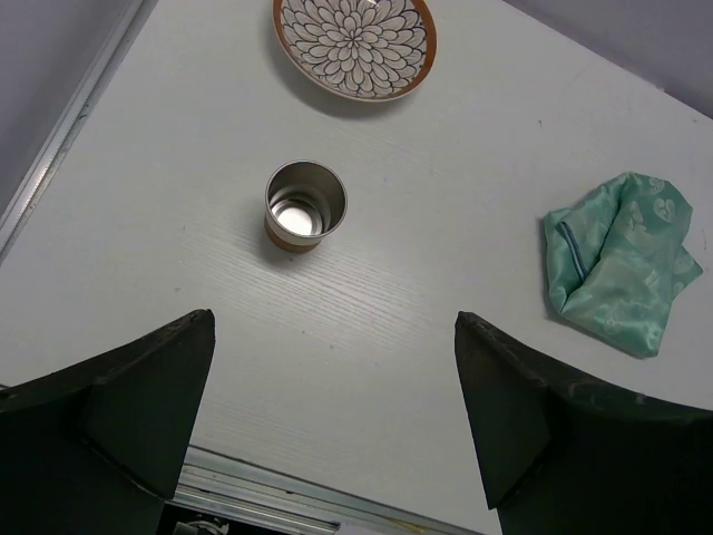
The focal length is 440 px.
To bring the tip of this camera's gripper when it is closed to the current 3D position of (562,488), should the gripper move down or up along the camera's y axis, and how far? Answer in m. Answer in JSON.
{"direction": "down", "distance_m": 0.020}

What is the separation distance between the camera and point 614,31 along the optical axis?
0.647m

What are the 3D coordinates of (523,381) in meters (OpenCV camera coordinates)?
(0.036, 0.023, 0.090)

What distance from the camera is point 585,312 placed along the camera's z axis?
540 millimetres

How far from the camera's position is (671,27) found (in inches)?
24.35

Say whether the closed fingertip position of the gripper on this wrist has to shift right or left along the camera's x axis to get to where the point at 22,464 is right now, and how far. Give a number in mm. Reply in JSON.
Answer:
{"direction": "left", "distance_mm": 42}

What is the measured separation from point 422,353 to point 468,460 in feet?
0.420

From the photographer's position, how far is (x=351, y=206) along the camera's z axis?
0.509 meters

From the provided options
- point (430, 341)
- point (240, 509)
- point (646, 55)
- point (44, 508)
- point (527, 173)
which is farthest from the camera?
point (646, 55)

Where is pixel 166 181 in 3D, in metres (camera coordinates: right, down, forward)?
(-0.193, -0.096, 0.462)

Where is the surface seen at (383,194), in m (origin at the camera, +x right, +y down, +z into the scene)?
(0.043, -0.092, 0.523)

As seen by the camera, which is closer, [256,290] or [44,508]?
[44,508]

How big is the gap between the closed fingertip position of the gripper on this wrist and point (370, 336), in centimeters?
34.0

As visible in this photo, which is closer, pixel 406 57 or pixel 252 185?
pixel 252 185

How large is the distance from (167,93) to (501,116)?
1.392 ft

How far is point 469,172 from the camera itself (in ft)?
1.833

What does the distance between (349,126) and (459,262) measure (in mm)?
212

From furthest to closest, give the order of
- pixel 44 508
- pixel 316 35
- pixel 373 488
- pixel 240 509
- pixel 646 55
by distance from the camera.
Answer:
pixel 646 55
pixel 316 35
pixel 373 488
pixel 240 509
pixel 44 508

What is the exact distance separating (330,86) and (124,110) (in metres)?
0.231

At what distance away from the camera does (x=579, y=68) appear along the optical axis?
65.2 cm

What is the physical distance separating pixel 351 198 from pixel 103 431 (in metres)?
0.446

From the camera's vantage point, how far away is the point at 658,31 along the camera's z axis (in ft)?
2.062

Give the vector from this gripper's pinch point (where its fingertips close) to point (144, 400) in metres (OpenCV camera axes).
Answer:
(-0.042, 0.013, -0.049)

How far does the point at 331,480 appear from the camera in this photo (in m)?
0.443

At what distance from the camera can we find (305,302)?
0.473 m

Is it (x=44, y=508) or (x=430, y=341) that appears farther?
(x=430, y=341)

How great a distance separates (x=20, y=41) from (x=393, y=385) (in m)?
0.488
